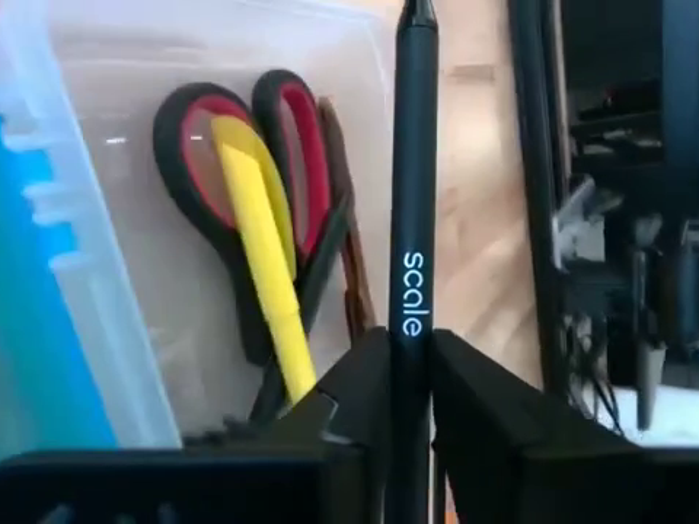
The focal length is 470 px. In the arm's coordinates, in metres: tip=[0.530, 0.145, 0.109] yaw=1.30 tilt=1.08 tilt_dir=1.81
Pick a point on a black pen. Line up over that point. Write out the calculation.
Black pen: pixel (409, 232)
Where the gripper would land: (179, 339)
Gap right in the picture: about -0.011 m, ignoring height (the point only appears right of the landing spot because of the viewpoint)
Gap up in the picture: about 0.025 m
Picture right, in the arm's axes = (cos(yaw), sin(yaw)) = (cos(1.30), sin(1.30)) = (0.267, 0.964)
Picture up, in the arm's axes = (-sin(yaw), cos(yaw)) = (-0.964, 0.267)
Move = gap right * picture right + gap up * picture up = -0.011 * (0.267, 0.964) + 0.025 * (-0.964, 0.267) = (-0.027, -0.004) m
Goal = tip + move = (0.530, 0.145) + (-0.027, -0.004) = (0.503, 0.141) m
Length of the move = sqrt((-0.027)^2 + (-0.004)^2) = 0.027 m
Lined up already (within 0.02 m)? 0.027 >= 0.02, so no
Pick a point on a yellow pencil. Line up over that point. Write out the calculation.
Yellow pencil: pixel (261, 249)
Where the gripper would land: (179, 339)
Gap right in the picture: about 0.009 m
Gap up in the picture: about 0.028 m
Picture right, in the arm's axes = (cos(yaw), sin(yaw)) = (cos(1.30), sin(1.30)) = (0.267, 0.964)
Picture up, in the arm's axes = (-sin(yaw), cos(yaw)) = (-0.964, 0.267)
Move = gap right * picture right + gap up * picture up = 0.009 * (0.267, 0.964) + 0.028 * (-0.964, 0.267) = (-0.025, 0.016) m
Goal = tip + move = (0.530, 0.145) + (-0.025, 0.016) = (0.505, 0.161) m
Length of the move = sqrt((-0.025)^2 + 0.016^2) = 0.030 m
Lined up already (within 0.02 m)? 0.030 >= 0.02, so no
